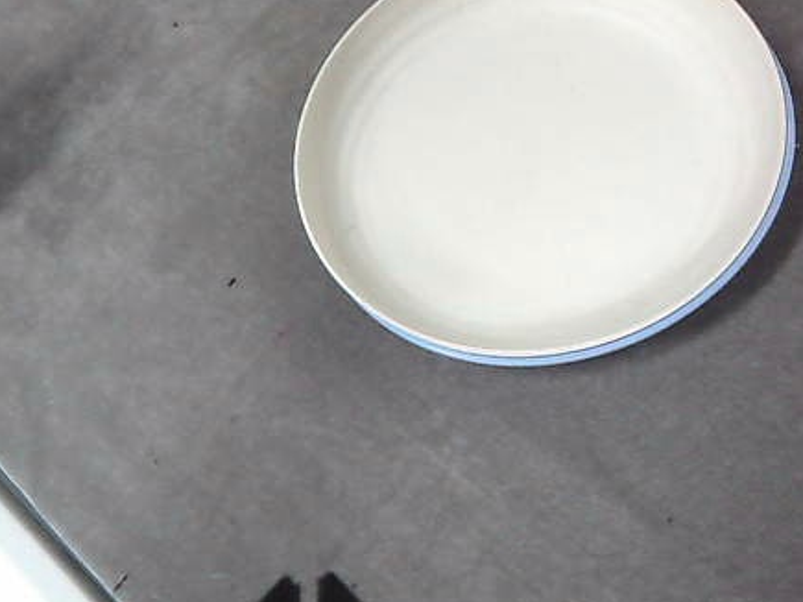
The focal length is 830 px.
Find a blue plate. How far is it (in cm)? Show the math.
Location: (783, 139)
Opposite edges: (294, 165), (792, 165)
Apparent span = 792 - 294 = 498 px
Physical span ~ 20.6 cm
Depth = focal length * physical span / apparent span = 830 * 20.6 / 498 = 34.3 cm
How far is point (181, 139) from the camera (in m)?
0.462
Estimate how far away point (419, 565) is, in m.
0.345
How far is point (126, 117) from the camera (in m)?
0.482
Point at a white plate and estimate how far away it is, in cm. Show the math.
Location: (545, 148)
Opposite edges: (294, 165), (792, 165)
Apparent span = 792 - 294 = 498 px
Physical span ~ 20.6 cm
Depth = focal length * physical span / apparent span = 830 * 20.6 / 498 = 34.3 cm
